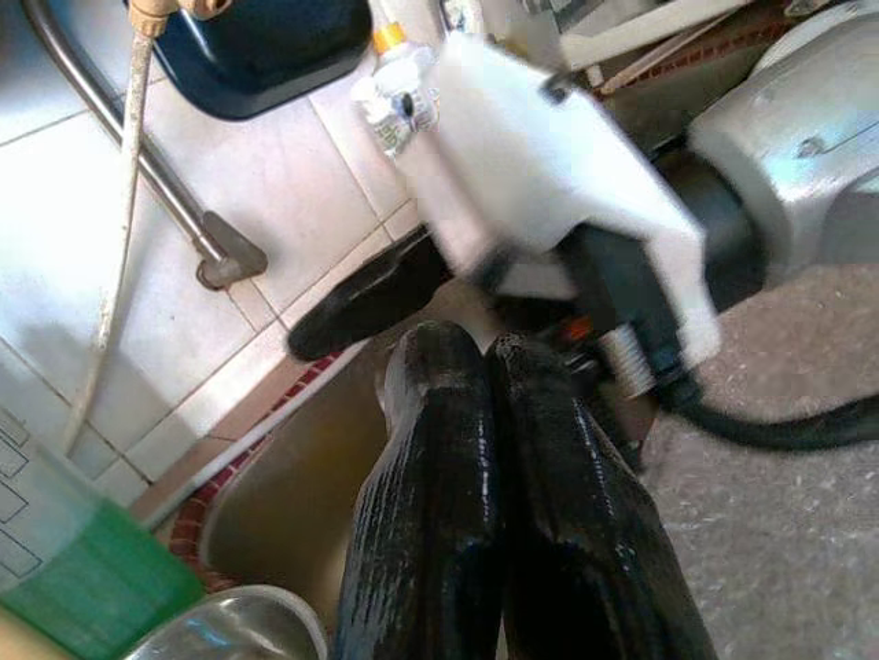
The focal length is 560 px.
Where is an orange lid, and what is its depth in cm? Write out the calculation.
Position in the image: (392, 35)
Endpoints: (373, 44), (403, 30)
Apparent span = √((403 − 373)² + (44 − 30)²) = 33 px
Physical span ≈ 3.9 cm
Distance from the camera = focal length × physical span ÷ apparent span = 560 × 3.9 ÷ 33 = 66.2 cm
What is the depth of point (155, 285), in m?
0.481
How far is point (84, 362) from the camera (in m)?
0.437
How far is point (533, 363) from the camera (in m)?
0.082
